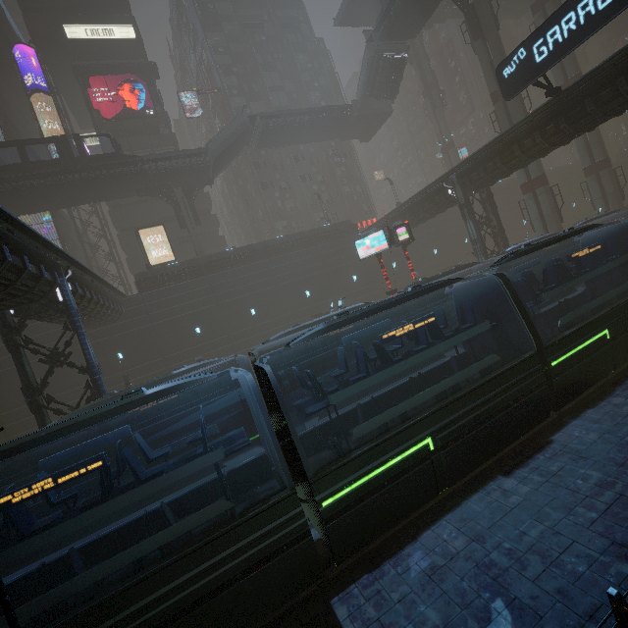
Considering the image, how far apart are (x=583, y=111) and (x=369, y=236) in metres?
12.9

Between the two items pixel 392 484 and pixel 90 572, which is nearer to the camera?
pixel 90 572

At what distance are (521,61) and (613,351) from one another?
1536 cm

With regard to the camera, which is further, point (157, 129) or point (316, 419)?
point (157, 129)

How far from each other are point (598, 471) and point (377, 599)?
5.79 meters

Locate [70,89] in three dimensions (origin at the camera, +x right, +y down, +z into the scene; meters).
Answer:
(-34.61, -31.82, 44.56)

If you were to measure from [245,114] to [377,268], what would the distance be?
22124mm

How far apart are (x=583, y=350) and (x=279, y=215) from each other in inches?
1515

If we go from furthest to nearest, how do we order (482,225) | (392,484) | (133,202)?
1. (133,202)
2. (482,225)
3. (392,484)

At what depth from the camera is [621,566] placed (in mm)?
5230

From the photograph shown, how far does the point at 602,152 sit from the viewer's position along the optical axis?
32031 millimetres

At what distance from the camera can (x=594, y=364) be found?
35.2 ft

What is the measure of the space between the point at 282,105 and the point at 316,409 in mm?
50107

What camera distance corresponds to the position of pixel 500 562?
19.6 ft

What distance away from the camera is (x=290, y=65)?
47.9m

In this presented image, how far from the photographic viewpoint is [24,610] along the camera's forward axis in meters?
5.29

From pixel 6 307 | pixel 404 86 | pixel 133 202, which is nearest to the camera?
pixel 6 307

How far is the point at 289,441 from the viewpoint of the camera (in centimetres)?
747

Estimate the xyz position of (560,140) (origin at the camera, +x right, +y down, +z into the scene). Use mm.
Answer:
(14564, -10221, 18531)

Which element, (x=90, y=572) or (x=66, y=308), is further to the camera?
(x=66, y=308)

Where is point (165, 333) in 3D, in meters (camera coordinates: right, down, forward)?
(-13.52, 1.74, 28.56)

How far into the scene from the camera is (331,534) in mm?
7047

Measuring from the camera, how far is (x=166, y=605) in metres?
5.80
